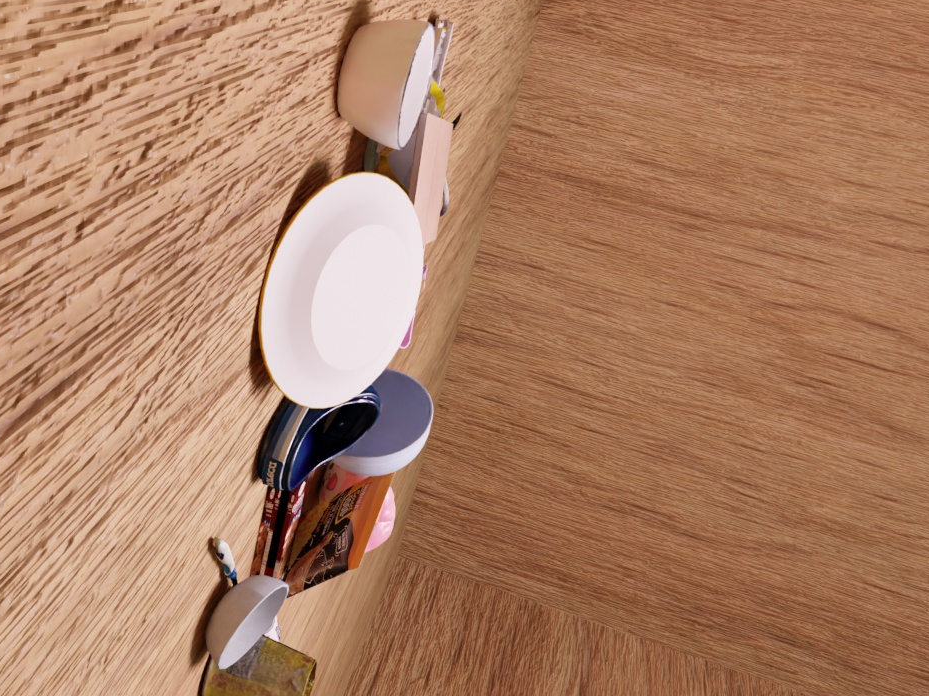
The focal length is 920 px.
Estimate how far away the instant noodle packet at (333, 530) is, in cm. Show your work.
Opposite edges: (351, 473), (289, 596)
Real span ≈ 17.3 cm
Apparent span = √((351 − 289)² + (596 − 473)²) = 138 px
Depth = focal length × real span / apparent span = 920 × 17.3 / 138 = 115.3 cm
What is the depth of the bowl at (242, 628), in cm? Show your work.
Opposite edges: (287, 583), (211, 659)
Real span ≈ 11.1 cm
Apparent span = √((287 − 211)² + (659 − 583)²) = 107 px
Depth = focal length × real span / apparent span = 920 × 11.1 / 107 = 95.4 cm
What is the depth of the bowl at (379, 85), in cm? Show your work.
Opposite edges: (390, 20), (390, 148)
Real span ≈ 11.9 cm
Apparent span = 148 − 20 = 128 px
Depth = focal length × real span / apparent span = 920 × 11.9 / 128 = 85.5 cm
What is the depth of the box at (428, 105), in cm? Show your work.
Opposite edges: (446, 19), (441, 202)
Real span ≈ 20.5 cm
Apparent span = √((446 − 441)² + (202 − 19)²) = 183 px
Depth = focal length × real span / apparent span = 920 × 20.5 / 183 = 103.1 cm
